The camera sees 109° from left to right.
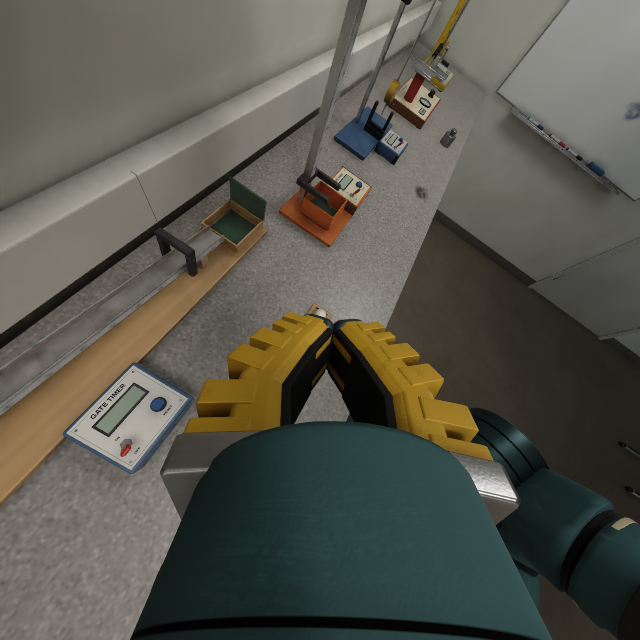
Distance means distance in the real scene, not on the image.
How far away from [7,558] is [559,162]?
120.33 inches

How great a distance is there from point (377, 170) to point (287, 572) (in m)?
1.092

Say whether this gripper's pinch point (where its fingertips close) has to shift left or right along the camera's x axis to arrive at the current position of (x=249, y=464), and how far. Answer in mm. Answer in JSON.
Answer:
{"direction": "left", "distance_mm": 18}

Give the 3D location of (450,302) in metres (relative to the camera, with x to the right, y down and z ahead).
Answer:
(1.191, -0.160, 2.084)

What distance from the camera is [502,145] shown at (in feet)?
5.912

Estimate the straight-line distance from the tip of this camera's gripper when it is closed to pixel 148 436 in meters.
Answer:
0.410

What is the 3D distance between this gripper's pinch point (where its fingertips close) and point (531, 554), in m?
0.314

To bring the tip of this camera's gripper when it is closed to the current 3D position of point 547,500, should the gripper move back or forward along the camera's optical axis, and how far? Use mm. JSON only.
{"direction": "forward", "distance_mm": 114}

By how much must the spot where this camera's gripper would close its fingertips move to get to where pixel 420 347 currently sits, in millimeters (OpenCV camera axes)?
(787, 200, 1682)

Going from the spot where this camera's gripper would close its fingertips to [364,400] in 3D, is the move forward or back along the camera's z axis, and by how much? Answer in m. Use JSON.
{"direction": "back", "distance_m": 0.027}

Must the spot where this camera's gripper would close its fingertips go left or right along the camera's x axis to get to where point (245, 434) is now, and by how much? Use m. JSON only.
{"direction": "left", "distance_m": 0.023}

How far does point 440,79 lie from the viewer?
1357mm

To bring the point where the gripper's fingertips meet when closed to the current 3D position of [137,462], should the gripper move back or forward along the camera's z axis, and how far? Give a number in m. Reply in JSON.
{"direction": "forward", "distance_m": 0.233}

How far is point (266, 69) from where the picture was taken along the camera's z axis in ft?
1.834

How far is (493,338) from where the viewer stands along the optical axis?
2.089m

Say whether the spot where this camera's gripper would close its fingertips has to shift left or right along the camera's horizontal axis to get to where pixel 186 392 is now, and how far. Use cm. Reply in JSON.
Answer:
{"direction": "left", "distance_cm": 24.7}

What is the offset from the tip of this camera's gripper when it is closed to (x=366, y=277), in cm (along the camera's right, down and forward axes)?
(13.5, -14.4, 57.0)

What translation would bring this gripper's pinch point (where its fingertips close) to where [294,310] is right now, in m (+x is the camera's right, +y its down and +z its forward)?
(-0.069, -0.041, 0.459)

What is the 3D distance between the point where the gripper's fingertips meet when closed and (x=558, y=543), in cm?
28.7

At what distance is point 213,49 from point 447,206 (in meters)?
2.502
